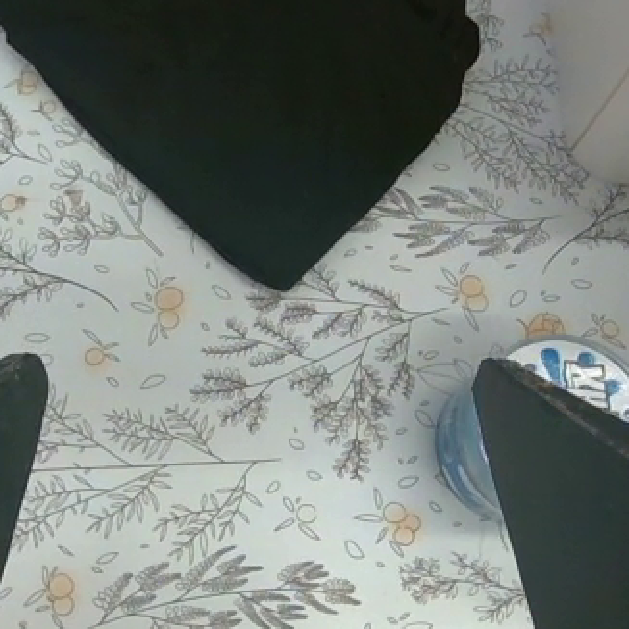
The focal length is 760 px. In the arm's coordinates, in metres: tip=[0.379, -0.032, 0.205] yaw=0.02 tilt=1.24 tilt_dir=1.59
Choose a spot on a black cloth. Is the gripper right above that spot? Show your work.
Black cloth: at (266, 56)
Going straight down, the gripper lands at: (266, 477)
Gap right in the picture ≈ -0.001 m
Gap up in the picture ≈ 0.196 m
Picture right, in the arm's axes = (cos(yaw), sin(yaw)) = (cos(0.02), sin(0.02)) = (1.000, 0.020)
Picture up, in the arm's axes = (-sin(yaw), cos(yaw)) = (-0.020, 1.000)
Move = gap right · picture right + gap up · picture up = -0.001 · (1.000, 0.020) + 0.196 · (-0.020, 1.000) = (-0.005, 0.196) m
Target = tip + move = (0.379, -0.032) + (-0.005, 0.196) = (0.374, 0.164) m
Length of the move = √((-0.005)² + 0.196²) = 0.196 m
Lined up (within 0.02 m)? 0.196 ≥ 0.02, so no
